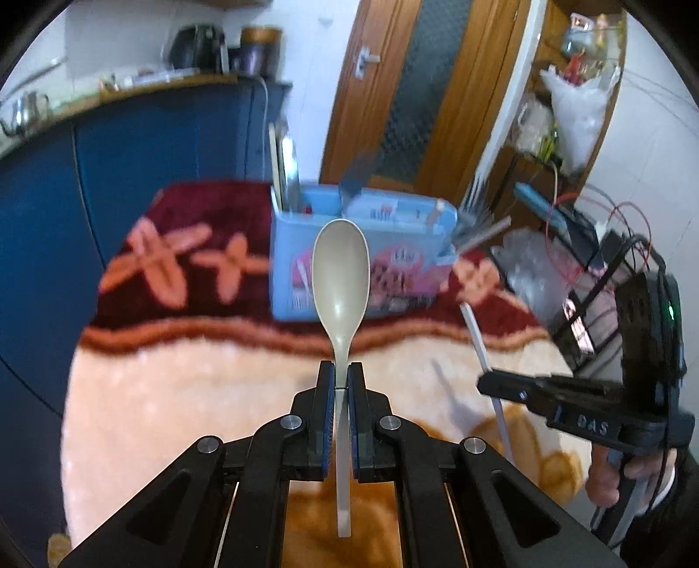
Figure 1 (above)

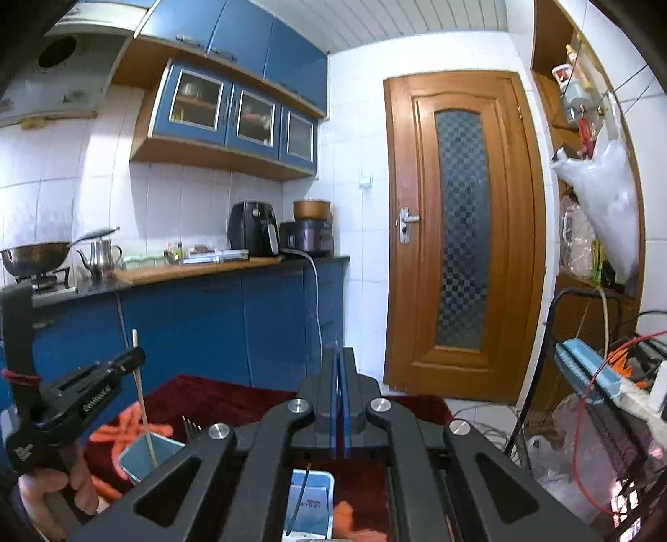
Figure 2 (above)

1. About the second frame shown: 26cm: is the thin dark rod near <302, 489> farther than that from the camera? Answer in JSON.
{"estimate": false}
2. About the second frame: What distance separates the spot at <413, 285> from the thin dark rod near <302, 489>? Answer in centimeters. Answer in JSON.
{"estimate_cm": 122.4}
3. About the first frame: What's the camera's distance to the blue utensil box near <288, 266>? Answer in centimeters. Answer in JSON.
{"estimate_cm": 21.2}
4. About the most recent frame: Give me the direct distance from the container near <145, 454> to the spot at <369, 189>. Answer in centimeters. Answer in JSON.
{"estimate_cm": 150.8}
